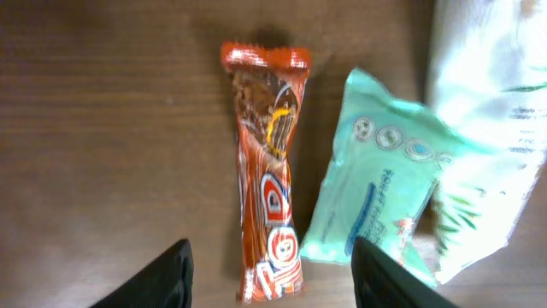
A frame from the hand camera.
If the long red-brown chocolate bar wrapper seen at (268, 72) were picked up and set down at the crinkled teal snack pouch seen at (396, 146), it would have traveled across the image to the right.
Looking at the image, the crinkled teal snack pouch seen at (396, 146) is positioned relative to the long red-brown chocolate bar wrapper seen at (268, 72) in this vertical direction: down.
